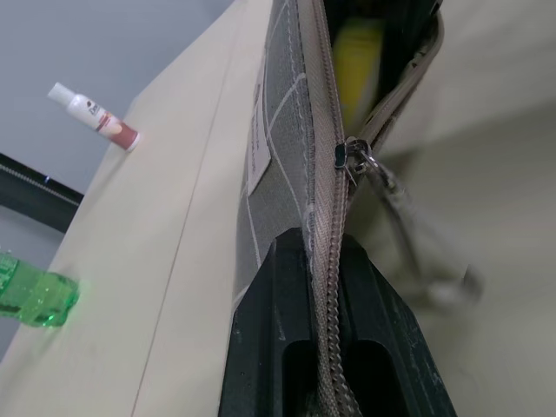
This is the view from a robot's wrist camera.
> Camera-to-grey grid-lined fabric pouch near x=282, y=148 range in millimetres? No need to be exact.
107
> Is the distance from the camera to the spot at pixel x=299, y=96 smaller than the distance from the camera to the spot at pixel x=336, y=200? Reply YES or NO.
NO
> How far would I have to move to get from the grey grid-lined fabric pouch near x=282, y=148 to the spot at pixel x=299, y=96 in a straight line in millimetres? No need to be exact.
19
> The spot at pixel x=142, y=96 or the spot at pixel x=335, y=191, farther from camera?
spot at pixel x=142, y=96
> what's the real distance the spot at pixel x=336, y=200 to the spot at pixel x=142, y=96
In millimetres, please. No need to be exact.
800
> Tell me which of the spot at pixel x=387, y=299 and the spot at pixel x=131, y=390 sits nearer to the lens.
spot at pixel x=387, y=299
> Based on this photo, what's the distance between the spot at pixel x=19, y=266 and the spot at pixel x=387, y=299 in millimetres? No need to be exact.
429
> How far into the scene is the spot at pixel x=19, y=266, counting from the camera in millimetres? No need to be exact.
368
